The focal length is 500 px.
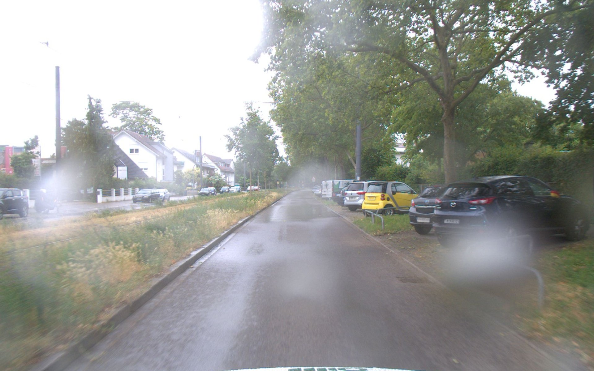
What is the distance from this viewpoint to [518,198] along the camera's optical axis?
34.0 feet

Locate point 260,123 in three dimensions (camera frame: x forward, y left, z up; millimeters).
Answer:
(33593, 2789, 3793)

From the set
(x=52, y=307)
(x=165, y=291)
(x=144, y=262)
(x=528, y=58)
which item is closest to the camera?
(x=52, y=307)

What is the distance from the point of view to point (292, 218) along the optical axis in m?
22.0

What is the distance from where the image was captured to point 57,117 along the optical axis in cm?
4148

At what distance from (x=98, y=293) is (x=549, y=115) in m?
13.4

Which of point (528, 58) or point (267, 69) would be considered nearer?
point (528, 58)

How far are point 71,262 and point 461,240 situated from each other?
27.1ft

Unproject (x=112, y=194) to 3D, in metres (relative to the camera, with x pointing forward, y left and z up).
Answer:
(55.31, 21.00, -1.30)

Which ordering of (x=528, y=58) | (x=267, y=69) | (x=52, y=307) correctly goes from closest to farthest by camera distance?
(x=52, y=307) → (x=528, y=58) → (x=267, y=69)

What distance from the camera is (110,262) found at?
7320 millimetres

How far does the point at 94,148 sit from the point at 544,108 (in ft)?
158

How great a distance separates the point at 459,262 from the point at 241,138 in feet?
84.6

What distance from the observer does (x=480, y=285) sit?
6977 millimetres

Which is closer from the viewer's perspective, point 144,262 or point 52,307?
point 52,307

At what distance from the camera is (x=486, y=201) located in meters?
10.1

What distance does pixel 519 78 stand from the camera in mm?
22382

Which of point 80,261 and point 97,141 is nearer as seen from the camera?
point 80,261

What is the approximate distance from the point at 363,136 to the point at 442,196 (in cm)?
4031

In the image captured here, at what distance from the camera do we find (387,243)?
1259 centimetres

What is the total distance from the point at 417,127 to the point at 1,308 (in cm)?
2434

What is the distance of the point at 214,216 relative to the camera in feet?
58.0

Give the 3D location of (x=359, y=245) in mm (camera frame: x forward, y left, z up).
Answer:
(12646, -1452, -1507)
